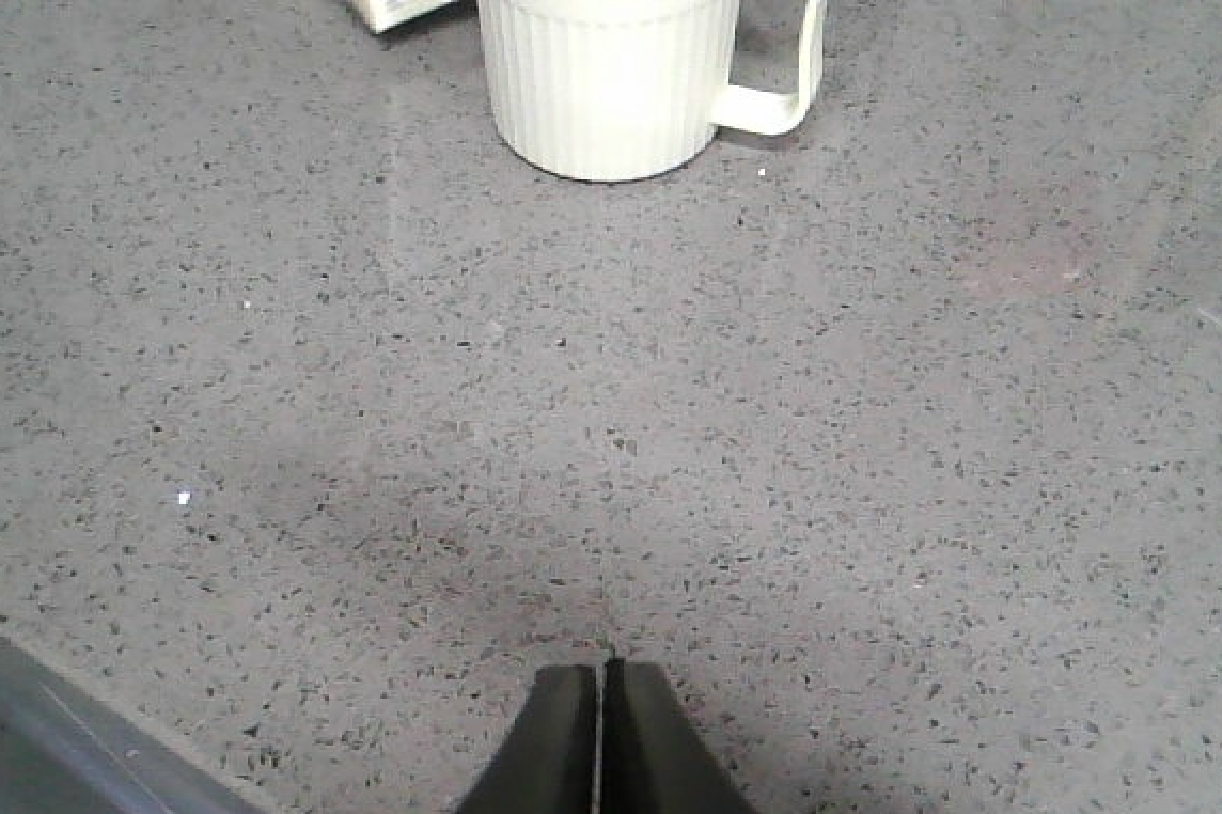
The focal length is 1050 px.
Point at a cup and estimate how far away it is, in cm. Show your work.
Location: (609, 90)
Endpoints: (490, 90), (815, 90)
Size in the image = 815 - 490 = 325 px
Actual size ~ 9.7 cm
Depth = focal length * actual size / size in the image = 1050 * 9.7 / 325 = 31.3 cm
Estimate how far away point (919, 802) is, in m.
0.21
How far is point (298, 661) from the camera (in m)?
0.23
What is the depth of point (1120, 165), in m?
0.33
